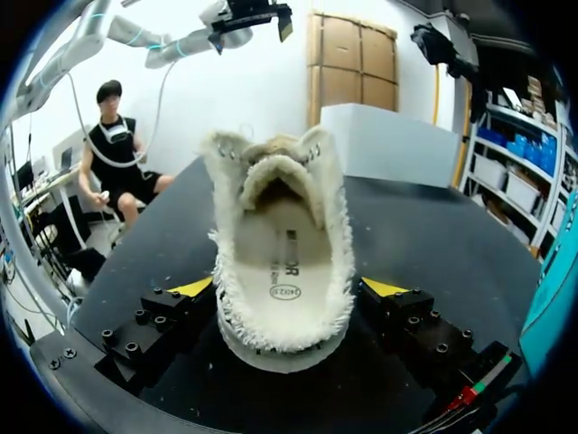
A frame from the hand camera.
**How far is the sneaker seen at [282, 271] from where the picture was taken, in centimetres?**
Roughly 11.1 cm

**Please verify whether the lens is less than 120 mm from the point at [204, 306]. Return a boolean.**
True

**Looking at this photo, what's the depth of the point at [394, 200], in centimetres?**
Roughly 27.5 cm

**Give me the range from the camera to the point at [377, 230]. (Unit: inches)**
Roughly 7.9 in

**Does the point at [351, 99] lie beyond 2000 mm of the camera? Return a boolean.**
False

